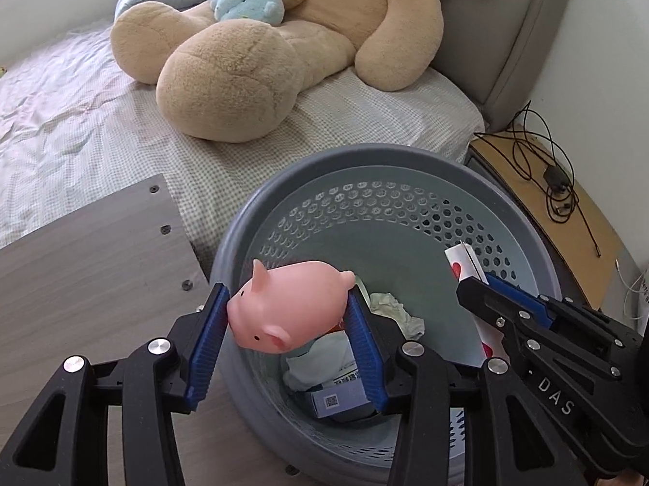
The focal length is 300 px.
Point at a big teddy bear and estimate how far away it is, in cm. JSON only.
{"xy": [228, 81], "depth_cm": 29.2}
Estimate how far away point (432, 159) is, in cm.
24.2
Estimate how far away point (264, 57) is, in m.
0.296
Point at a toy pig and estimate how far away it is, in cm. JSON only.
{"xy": [287, 306], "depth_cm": 10.0}
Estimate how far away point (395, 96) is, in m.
0.578
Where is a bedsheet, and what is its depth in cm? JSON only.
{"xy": [45, 133], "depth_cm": 45.1}
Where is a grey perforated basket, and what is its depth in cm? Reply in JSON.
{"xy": [381, 212], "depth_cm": 29.7}
